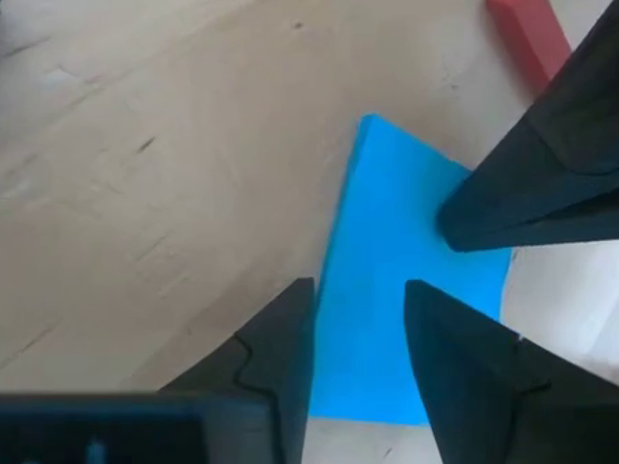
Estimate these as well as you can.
**Question:** Quick one: depth of the small red block at x=524, y=28 in inches?
**Answer:** about 5.4 inches

**Question:** Need depth of the surface at x=471, y=243 from the camera. (Unit: inches)
**Answer:** about 5.0 inches

**Question:** Is the surface at x=158, y=378 further back in the scene than the surface at x=382, y=92?
**Answer:** no

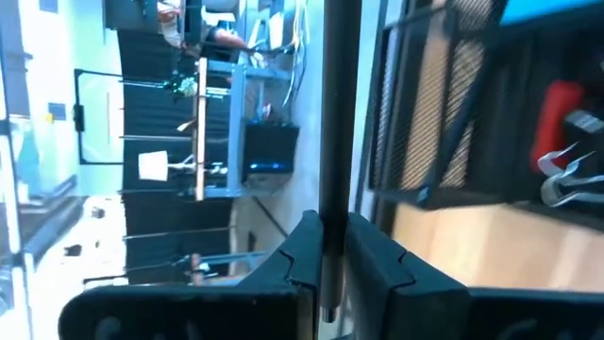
**Question:** Quick one: depth of the slim black pen at x=338, y=113 in inches?
**Answer:** about 3.3 inches

**Question:** Need depth of the surface at x=259, y=76 from the camera. (Unit: inches)
**Answer:** about 112.9 inches

**Question:** Is the surface at x=281, y=155 further back in the scene than the surface at x=39, y=257?
**Answer:** no

